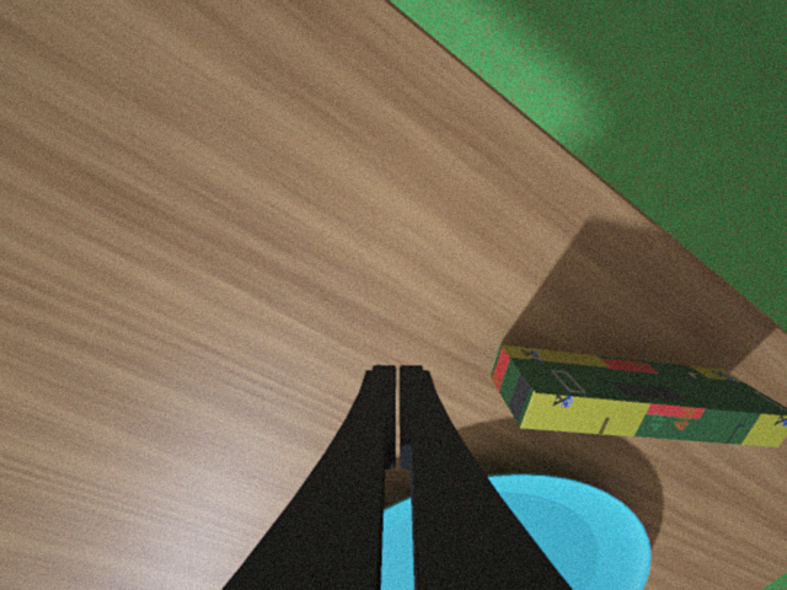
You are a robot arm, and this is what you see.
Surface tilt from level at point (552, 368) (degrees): 90 degrees
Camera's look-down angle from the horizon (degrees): 68 degrees
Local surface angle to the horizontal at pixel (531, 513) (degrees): 0 degrees
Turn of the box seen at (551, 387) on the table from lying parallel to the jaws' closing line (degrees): 10 degrees
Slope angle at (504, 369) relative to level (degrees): 90 degrees
